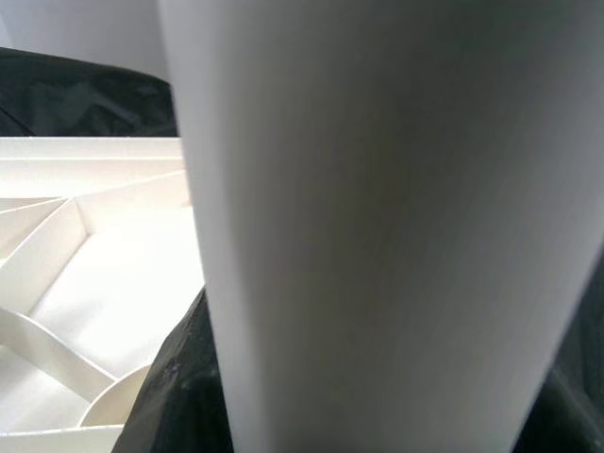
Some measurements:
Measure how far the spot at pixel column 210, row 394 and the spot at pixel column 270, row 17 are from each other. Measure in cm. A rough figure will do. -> about 6 cm
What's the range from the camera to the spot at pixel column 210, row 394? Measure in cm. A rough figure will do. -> about 6 cm
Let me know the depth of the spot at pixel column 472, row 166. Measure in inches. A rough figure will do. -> about 2 in
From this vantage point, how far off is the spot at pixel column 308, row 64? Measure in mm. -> about 44 mm
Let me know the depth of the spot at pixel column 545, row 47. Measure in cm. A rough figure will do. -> about 4 cm
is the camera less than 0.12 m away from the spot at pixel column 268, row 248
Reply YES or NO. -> YES
